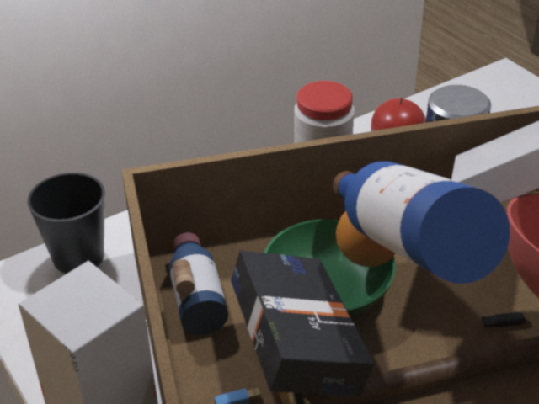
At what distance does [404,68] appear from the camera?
1558 millimetres

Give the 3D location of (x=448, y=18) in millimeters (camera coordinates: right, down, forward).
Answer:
(540, -553, 2757)

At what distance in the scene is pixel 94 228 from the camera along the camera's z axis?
0.983 meters

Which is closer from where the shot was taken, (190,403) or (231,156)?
(190,403)

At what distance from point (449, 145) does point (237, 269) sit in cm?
30.5

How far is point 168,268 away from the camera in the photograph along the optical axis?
40.14 inches

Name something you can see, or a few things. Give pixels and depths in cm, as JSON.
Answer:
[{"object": "cylinder", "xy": [183, 277], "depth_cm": 90.9}]

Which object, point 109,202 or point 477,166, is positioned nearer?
point 477,166

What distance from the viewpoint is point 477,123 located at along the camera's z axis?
1.033 meters

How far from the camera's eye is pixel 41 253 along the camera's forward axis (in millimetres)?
1046

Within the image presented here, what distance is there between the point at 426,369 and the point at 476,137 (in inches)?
11.98

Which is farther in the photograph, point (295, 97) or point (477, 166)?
point (295, 97)

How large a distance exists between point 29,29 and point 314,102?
1.226 feet

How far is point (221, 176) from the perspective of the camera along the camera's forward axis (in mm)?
993

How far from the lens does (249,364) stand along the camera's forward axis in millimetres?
913

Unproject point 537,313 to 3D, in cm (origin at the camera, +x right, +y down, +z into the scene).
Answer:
(28.2, 11.7, 96.0)

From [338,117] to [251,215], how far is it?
0.149 metres

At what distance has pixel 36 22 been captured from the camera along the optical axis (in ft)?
3.694
